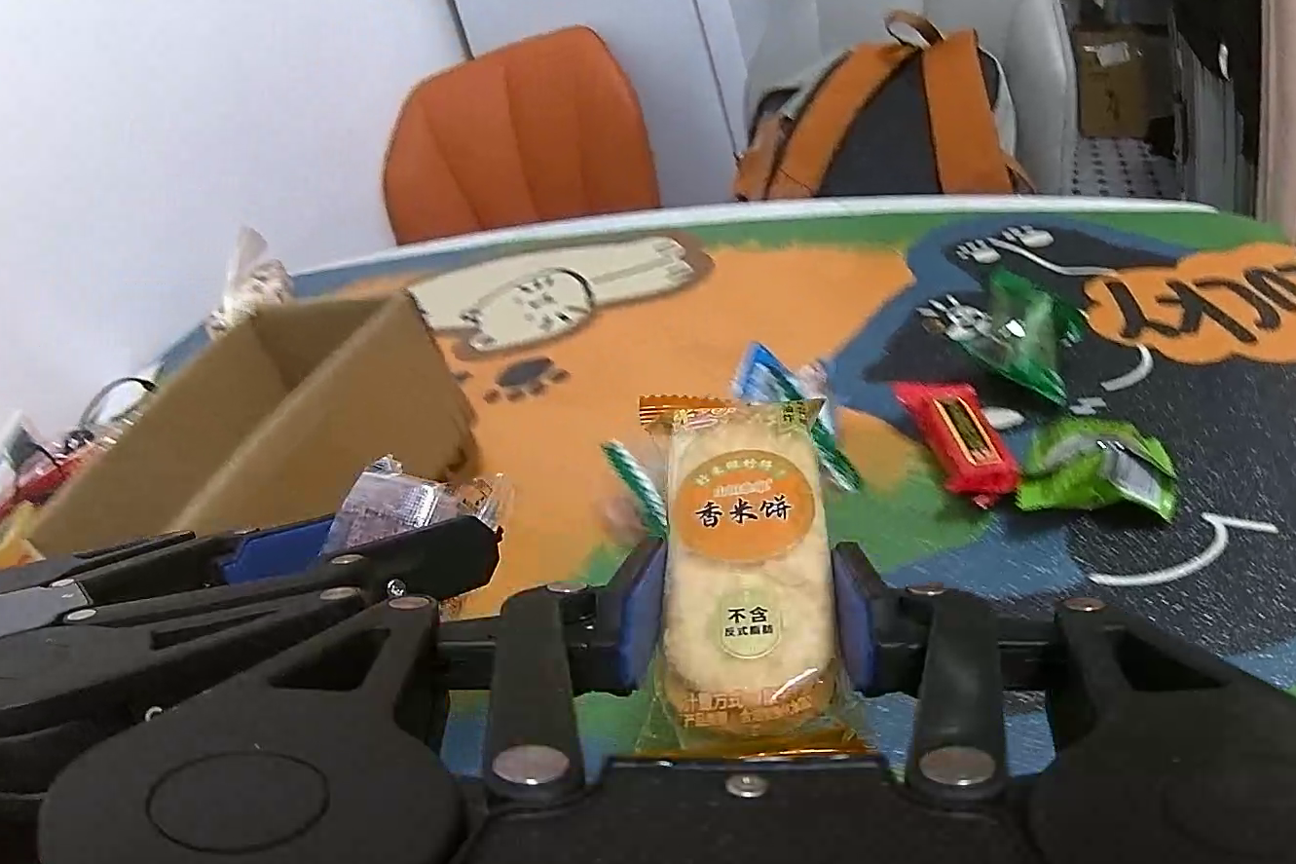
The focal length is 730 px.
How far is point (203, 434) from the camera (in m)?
0.327
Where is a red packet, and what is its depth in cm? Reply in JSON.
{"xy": [977, 462], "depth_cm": 25.4}
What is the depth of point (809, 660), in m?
0.118
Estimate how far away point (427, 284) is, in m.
0.618
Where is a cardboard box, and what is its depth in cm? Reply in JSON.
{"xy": [1112, 70], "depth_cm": 229.8}
